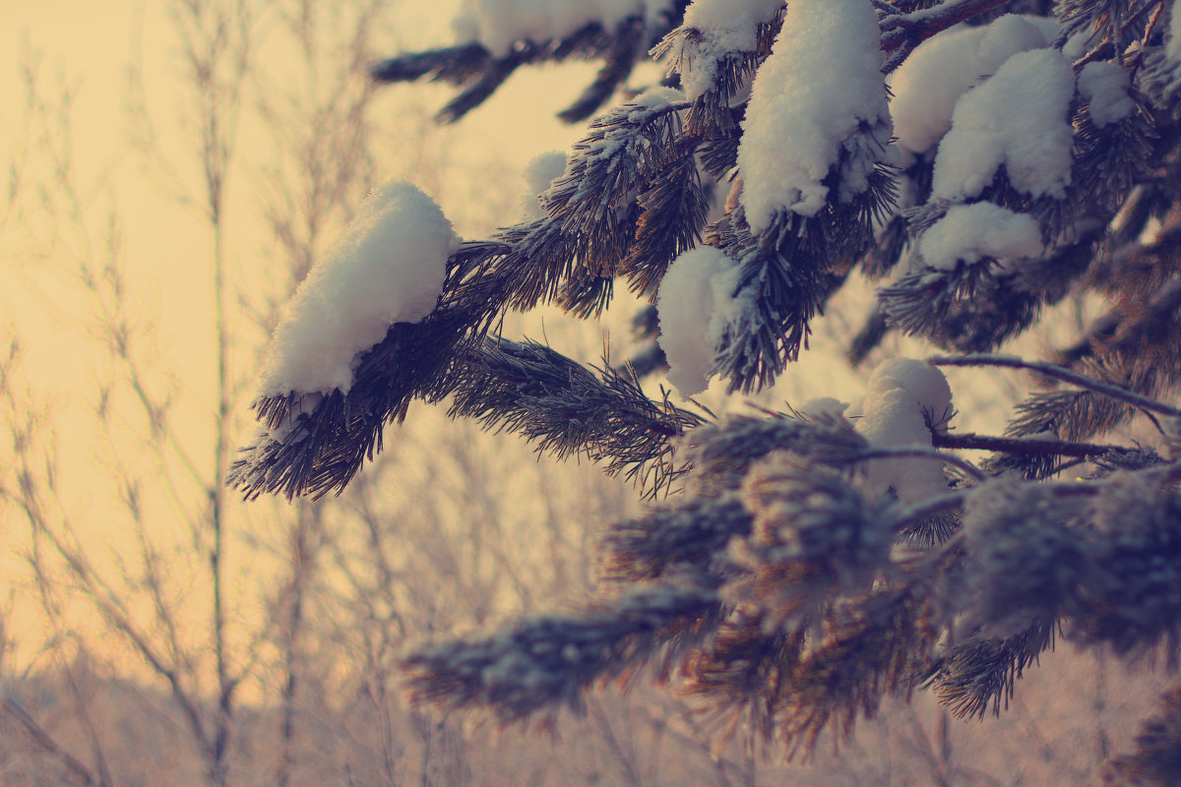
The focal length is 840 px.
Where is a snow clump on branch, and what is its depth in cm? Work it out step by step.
Pixel: (361, 291)
Edges: (272, 395), (435, 205)
Span in pixels = √((435 - 272)² + (395 - 205)²) = 250 px
Real span ≈ 18.9 cm
Depth = focal length · real span / span in pixels = 840 · 18.9 / 250 = 63.5 cm
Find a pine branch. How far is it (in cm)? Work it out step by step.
Pixel: (557, 654)
Edges: (413, 694), (715, 609)
Span in pixels = √((715 - 413)² + (694 - 609)²) = 314 px
Real span ≈ 15.3 cm
Depth = focal length · real span / span in pixels = 840 · 15.3 / 314 = 40.9 cm
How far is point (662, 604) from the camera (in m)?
0.431
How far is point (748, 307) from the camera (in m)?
0.571
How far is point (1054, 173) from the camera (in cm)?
59.7
